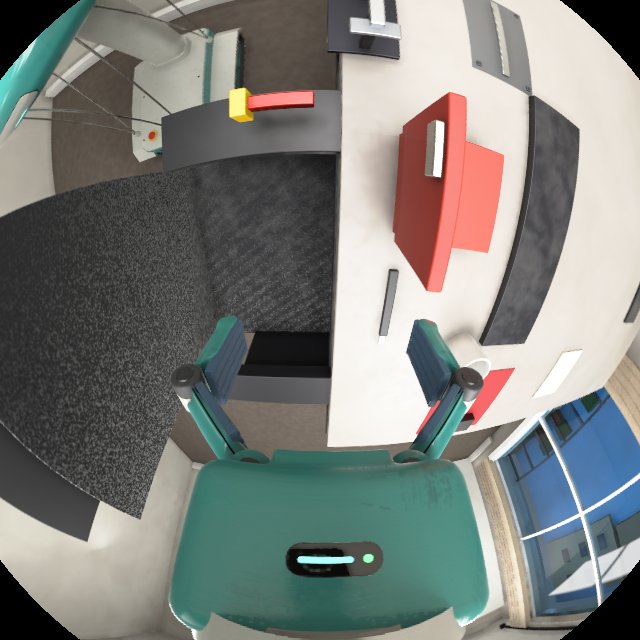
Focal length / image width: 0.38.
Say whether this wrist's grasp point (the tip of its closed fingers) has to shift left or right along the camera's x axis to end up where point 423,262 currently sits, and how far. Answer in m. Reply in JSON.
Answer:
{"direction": "right", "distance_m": 0.078}

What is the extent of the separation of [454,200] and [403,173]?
12.3 cm

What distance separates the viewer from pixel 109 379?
0.247 metres

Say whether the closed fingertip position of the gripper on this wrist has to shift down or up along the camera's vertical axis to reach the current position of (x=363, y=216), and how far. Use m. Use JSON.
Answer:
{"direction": "up", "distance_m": 0.158}

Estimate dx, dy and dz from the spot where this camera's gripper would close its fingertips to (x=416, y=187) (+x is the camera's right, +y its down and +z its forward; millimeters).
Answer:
(83, -128, 47)

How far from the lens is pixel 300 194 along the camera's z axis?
48.9cm

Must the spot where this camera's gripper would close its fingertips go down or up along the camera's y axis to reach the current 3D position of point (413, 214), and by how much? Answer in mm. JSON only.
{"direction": "up", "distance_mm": 106}

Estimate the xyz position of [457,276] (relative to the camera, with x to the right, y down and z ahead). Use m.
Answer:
(0.242, -0.076, 0.372)

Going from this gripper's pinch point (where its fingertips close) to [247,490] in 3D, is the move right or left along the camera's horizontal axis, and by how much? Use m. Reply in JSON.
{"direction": "left", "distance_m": 0.021}

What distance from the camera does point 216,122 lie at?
24.4 cm

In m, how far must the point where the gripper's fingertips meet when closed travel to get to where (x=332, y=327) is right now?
0.361

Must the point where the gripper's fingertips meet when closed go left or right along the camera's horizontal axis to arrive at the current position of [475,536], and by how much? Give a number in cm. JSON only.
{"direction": "right", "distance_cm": 3.0}

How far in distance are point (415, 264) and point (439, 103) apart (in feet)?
0.452

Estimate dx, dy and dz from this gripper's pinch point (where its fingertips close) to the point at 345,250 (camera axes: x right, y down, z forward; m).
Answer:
(0.034, -0.114, 0.218)

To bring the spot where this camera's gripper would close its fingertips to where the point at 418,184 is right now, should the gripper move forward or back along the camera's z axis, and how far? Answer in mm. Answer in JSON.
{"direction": "forward", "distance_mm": 41}

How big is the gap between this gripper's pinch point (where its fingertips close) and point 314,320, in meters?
0.545

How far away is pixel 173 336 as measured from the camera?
0.436 metres

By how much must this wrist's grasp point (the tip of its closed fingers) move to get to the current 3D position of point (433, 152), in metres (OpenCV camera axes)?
(0.069, -0.117, -0.018)

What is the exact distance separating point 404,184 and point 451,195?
0.372 ft

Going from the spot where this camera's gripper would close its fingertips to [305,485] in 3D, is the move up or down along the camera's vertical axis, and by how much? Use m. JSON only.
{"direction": "down", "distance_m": 0.029}
